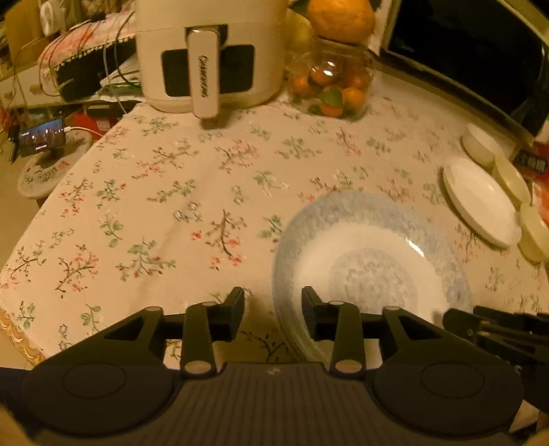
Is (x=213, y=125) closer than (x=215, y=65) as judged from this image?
No

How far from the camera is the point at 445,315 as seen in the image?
0.508 ft

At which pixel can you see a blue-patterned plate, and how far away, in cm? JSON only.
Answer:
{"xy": [371, 247], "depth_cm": 20.7}

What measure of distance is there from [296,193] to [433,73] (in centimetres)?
42.7

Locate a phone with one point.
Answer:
[41,137]

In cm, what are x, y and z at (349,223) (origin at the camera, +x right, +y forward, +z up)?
(6.7, 21.7, 0.7)

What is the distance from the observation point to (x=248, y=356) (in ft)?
0.56

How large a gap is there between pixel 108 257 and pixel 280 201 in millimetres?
178

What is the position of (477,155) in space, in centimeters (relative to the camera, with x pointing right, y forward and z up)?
(41.4, 37.3, 15.6)

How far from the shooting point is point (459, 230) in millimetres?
266

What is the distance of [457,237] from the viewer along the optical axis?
10.18 inches

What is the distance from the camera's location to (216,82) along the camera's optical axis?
0.837 ft

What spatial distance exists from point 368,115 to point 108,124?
83.1 cm

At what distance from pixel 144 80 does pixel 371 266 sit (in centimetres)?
39.2

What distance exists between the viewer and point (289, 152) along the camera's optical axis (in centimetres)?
30.2

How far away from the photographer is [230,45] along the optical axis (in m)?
0.26

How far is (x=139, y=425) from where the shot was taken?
0.04m

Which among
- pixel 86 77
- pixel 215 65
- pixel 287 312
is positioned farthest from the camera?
pixel 86 77

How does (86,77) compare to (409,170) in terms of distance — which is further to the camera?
(86,77)
